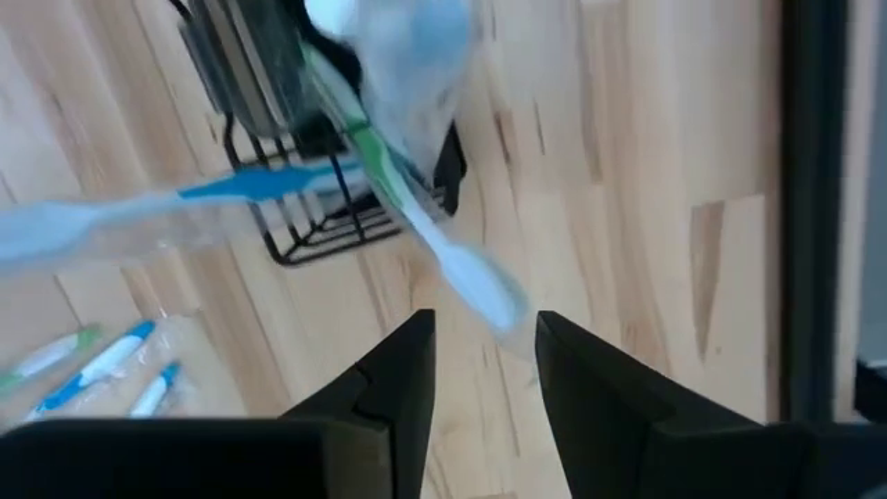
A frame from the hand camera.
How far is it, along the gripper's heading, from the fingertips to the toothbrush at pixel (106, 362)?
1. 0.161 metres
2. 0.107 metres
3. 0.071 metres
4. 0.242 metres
1. 0.161 metres
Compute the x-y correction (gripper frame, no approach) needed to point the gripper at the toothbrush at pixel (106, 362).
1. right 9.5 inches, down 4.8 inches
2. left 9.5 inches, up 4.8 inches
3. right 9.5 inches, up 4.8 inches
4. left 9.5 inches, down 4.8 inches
4. left 9.5 inches, down 4.8 inches
